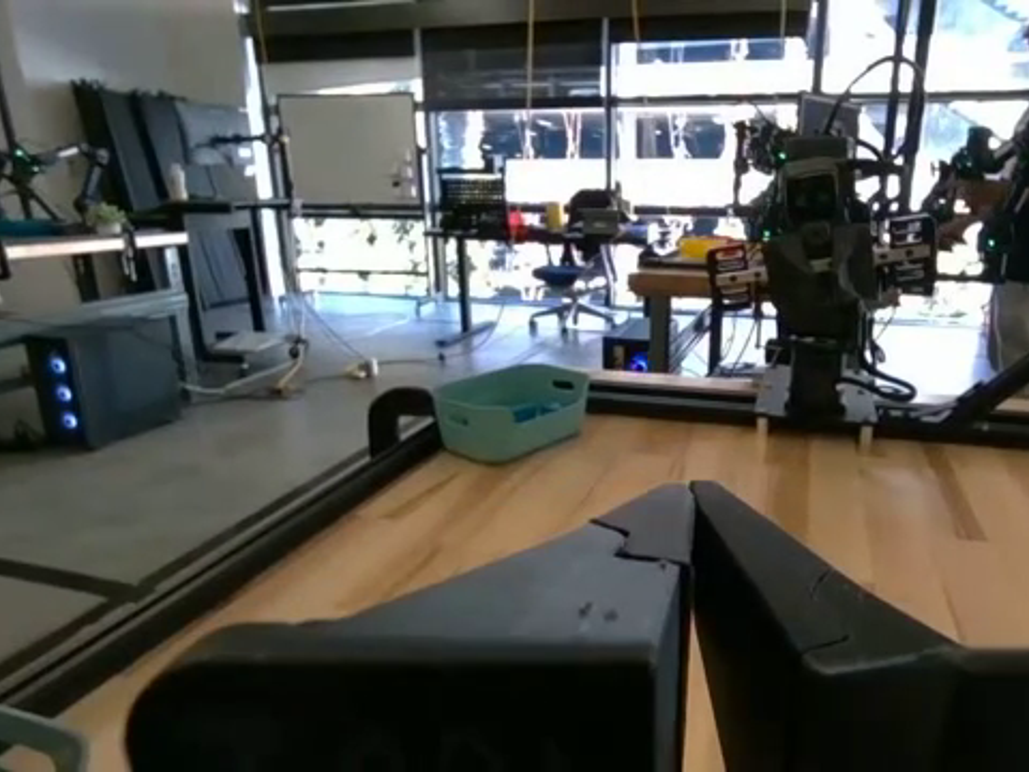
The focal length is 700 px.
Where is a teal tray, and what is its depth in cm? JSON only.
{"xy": [524, 419], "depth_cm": 71.0}
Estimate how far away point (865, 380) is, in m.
0.747
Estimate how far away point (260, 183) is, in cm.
447.3
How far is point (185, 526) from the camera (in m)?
2.290
